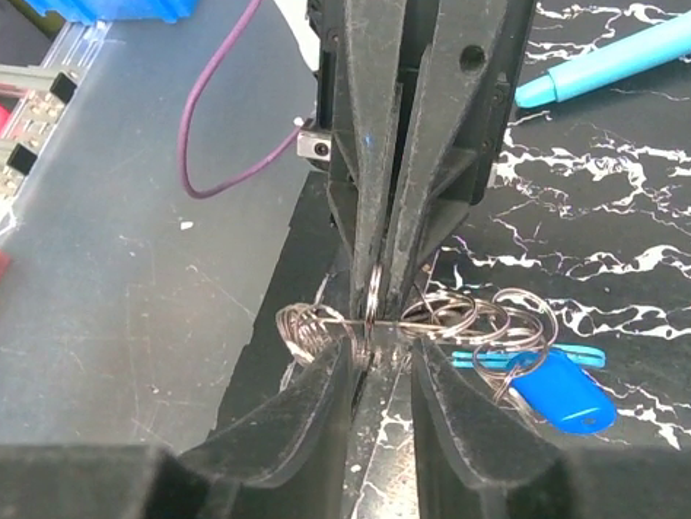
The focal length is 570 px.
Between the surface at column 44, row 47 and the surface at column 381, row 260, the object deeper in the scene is the surface at column 44, row 47.
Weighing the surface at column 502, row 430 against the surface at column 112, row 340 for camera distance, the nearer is the surface at column 502, row 430.
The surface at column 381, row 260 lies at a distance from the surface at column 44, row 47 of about 2354 mm.
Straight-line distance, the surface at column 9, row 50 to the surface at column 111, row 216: 1711 mm.
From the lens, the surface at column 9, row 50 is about 1996 mm away.
